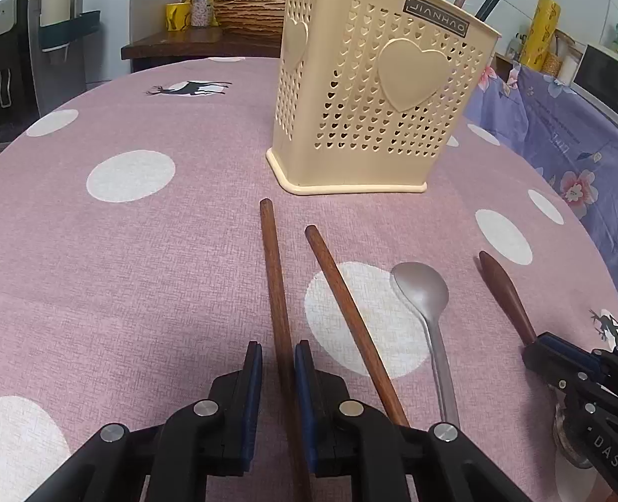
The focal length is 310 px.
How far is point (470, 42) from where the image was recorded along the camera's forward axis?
146 mm

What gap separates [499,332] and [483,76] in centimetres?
79.5

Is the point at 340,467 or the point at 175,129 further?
the point at 175,129

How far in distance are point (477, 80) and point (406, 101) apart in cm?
6.7

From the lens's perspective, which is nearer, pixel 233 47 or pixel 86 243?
pixel 86 243

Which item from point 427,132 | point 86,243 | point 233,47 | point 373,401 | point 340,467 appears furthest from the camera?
point 233,47

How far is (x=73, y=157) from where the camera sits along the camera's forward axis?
19.9 cm

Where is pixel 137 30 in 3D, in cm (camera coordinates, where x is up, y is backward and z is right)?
(64.7, -60.5, -46.2)

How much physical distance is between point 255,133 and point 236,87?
14.1 centimetres

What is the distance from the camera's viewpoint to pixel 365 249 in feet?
0.612

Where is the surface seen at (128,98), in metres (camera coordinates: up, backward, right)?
(0.192, -0.293, -0.213)

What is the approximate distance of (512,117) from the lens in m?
0.715

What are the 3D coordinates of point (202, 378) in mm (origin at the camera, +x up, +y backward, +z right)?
(-52, -113, -43)

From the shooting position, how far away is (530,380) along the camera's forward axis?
14.4cm

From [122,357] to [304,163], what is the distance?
0.154 metres

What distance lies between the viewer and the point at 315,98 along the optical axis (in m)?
0.159

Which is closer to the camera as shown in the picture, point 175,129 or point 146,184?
point 146,184

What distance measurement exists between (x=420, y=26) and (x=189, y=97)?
27.0 cm

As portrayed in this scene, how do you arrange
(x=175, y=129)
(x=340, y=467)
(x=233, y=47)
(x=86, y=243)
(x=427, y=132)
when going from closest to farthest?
(x=340, y=467)
(x=86, y=243)
(x=427, y=132)
(x=175, y=129)
(x=233, y=47)

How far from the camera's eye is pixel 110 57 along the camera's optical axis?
61.2 cm

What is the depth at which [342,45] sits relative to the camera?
0.444ft

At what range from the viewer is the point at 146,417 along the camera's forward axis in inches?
3.75

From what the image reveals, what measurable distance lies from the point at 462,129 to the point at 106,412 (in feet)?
1.808
